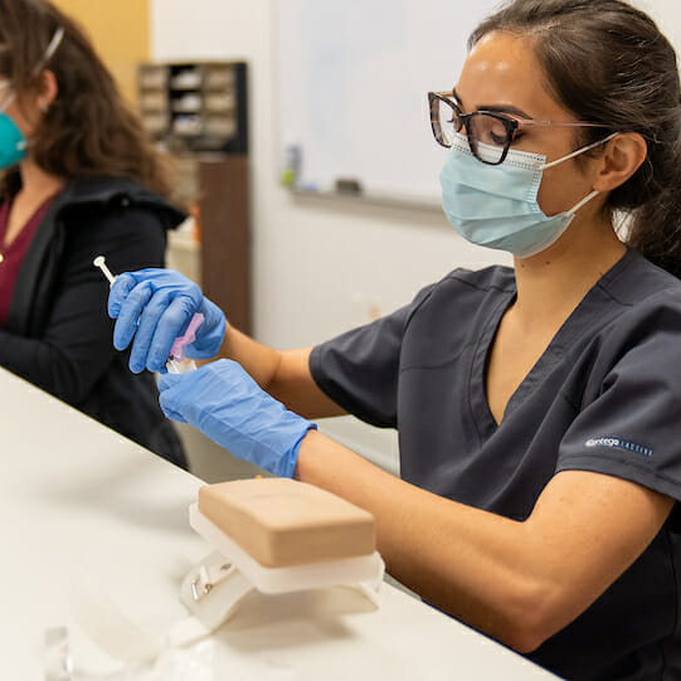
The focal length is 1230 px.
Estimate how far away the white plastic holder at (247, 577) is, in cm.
104.7
